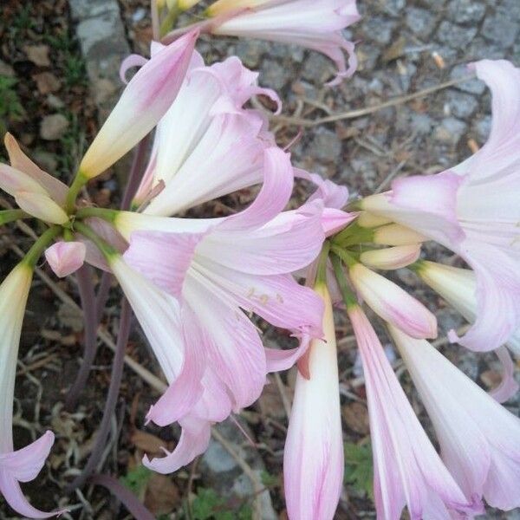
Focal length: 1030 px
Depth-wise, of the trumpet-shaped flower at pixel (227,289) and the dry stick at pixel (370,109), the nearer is the trumpet-shaped flower.
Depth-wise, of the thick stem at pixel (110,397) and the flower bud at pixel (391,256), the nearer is the flower bud.
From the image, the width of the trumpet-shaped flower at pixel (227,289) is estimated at seventy-nine millimetres.
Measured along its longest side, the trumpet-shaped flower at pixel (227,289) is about one hundred twenty-three millimetres.
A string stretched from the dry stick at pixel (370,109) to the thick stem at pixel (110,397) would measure three hundred fifty-five millimetres.
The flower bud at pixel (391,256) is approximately eight millimetres in width.
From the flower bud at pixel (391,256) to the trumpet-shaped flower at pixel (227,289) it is sixty-five millimetres.
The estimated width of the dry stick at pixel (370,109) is four millimetres.
